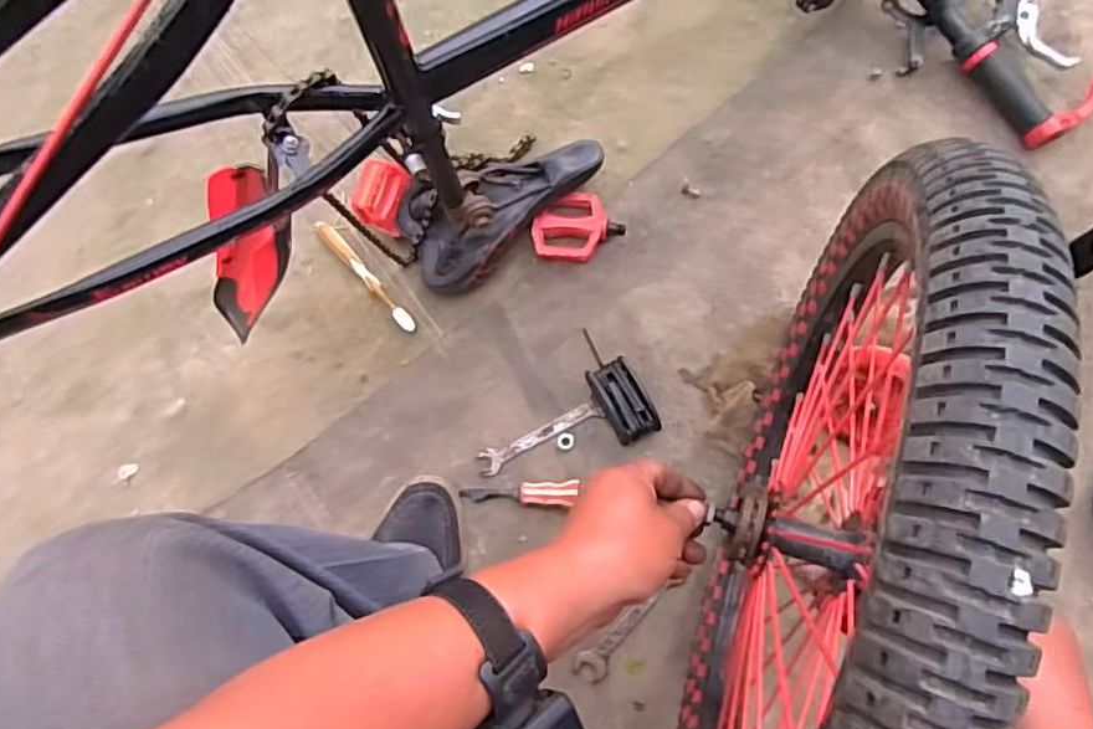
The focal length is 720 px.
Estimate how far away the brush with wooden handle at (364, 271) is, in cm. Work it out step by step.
Edges: (317, 222), (415, 332)
Actual size ~ 16.6 cm
Size in pixels = sqrt((415 - 317)**2 + (332 - 222)**2) = 147 px
Distance from the camera = focal length * actual size / size in pixels = 720 * 16.6 / 147 = 81.3 cm
